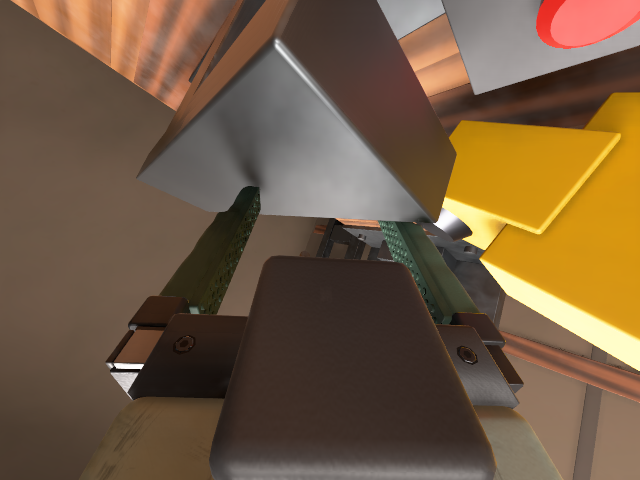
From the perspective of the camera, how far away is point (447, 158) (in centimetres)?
11.5

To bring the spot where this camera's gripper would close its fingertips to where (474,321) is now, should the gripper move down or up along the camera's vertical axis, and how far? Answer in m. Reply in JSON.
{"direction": "down", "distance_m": 0.052}

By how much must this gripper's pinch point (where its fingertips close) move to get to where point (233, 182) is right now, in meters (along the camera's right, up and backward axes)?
(-0.062, 0.015, -0.006)

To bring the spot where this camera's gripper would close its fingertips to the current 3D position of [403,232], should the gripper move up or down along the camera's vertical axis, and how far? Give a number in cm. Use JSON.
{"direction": "down", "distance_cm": 2.2}

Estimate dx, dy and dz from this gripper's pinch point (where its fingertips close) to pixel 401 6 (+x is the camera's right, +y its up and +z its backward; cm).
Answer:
(5.9, 14.3, -0.8)

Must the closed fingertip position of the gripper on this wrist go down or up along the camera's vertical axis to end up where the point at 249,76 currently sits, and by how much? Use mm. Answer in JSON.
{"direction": "up", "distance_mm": 19}

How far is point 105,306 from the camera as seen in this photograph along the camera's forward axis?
131.6 centimetres

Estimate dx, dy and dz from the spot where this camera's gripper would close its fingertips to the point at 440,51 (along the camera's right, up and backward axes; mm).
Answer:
(105, 138, -45)

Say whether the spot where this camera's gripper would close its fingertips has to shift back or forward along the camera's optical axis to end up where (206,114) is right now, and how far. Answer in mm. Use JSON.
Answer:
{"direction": "back", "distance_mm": 72}

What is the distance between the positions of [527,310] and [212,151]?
3.676ft

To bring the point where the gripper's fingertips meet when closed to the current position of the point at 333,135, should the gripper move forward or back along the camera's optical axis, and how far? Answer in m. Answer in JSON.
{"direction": "back", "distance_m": 0.088}

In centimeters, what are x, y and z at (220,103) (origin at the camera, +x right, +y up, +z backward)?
(-3.4, 4.7, -8.4)

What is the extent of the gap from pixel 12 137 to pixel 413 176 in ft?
5.67

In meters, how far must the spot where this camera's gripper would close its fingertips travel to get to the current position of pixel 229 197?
0.10

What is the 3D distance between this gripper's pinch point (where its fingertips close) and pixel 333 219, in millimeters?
1434

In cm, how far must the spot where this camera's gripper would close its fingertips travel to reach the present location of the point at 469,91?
20.0

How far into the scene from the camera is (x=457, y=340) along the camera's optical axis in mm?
62

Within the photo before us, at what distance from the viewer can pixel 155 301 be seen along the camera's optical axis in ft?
0.24

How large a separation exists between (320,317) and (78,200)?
1.69 m

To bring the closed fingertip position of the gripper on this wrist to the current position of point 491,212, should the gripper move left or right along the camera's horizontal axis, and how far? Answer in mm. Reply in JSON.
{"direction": "right", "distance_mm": 119}
